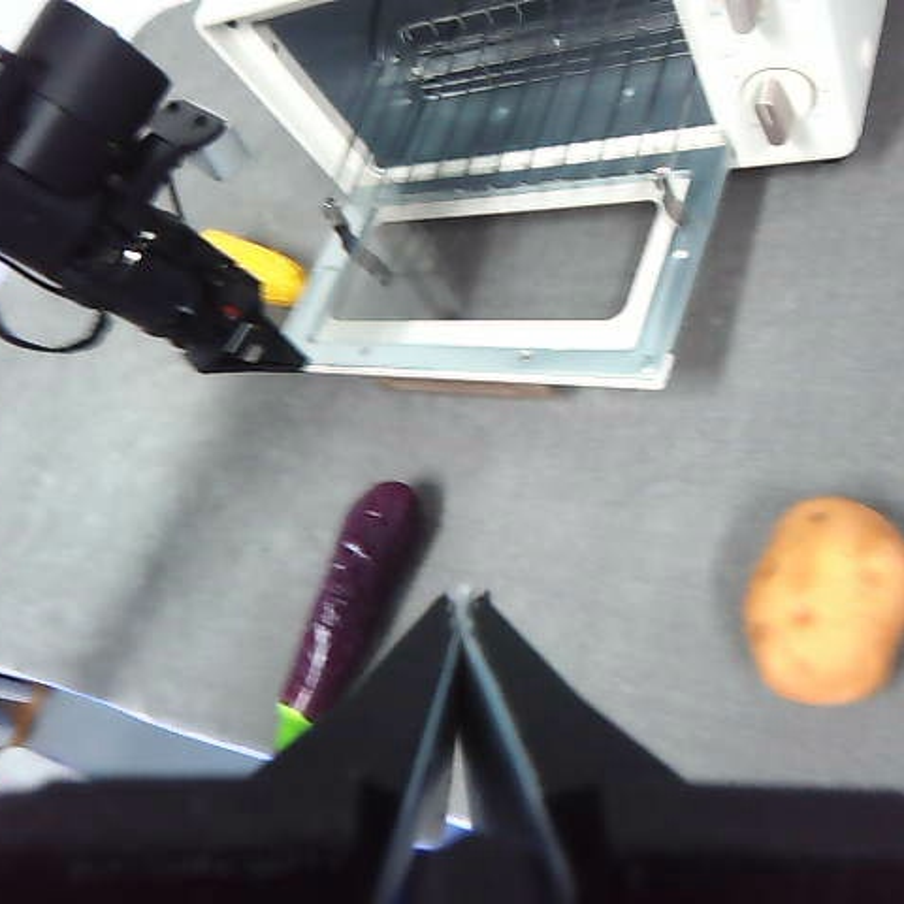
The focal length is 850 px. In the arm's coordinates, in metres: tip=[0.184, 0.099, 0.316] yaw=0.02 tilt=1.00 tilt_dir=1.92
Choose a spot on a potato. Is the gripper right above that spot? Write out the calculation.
Potato: at (829, 599)
Where the gripper would land: (780, 848)
Error right in the image ≈ 0.045 m
Error up in the image ≈ 0.085 m
Image right, in the arm's axes = (cos(yaw), sin(yaw)) = (cos(0.02), sin(0.02)) = (1.000, 0.020)
Image up, in the arm's axes = (-sin(yaw), cos(yaw)) = (-0.020, 1.000)
Move = error right * image right + error up * image up = 0.045 * (1.000, 0.020) + 0.085 * (-0.020, 1.000) = (0.043, 0.086) m
New position = tip + move = (0.184, 0.099) + (0.043, 0.086) = (0.227, 0.185) m
Length of the move = sqrt(0.043^2 + 0.086^2) = 0.096 m
Lined up (within 0.02 m)? 0.096 >= 0.02, so no
